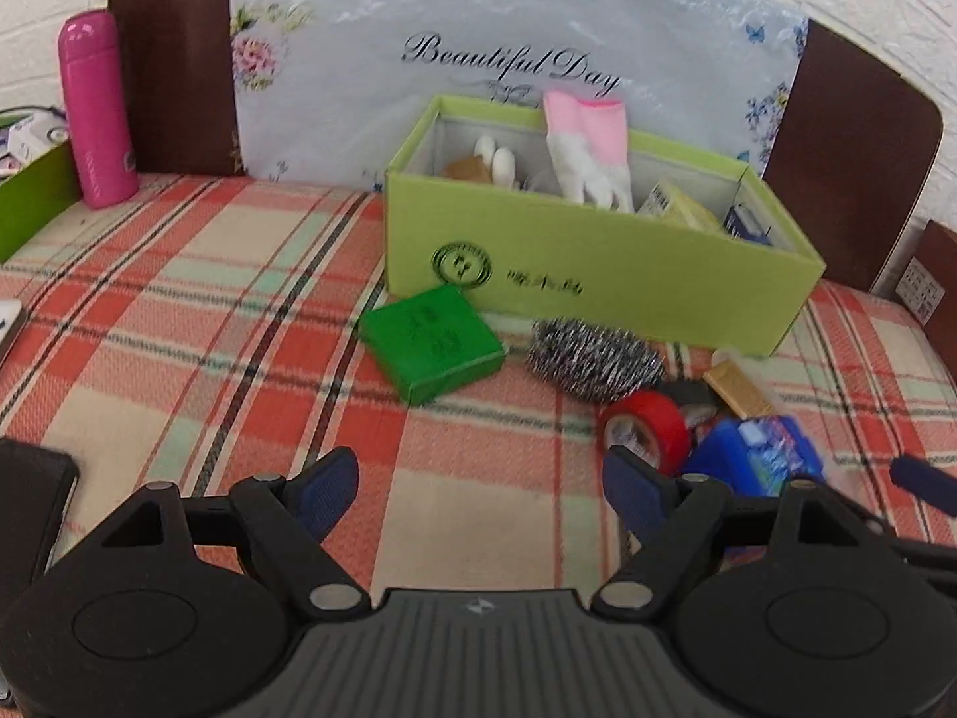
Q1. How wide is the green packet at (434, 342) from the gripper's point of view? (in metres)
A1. 0.064 metres

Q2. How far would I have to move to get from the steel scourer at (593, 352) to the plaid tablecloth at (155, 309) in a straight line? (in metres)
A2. 0.276 metres

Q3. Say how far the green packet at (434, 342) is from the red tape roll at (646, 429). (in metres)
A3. 0.119 metres

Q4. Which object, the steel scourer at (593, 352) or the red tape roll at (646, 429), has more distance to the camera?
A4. The steel scourer

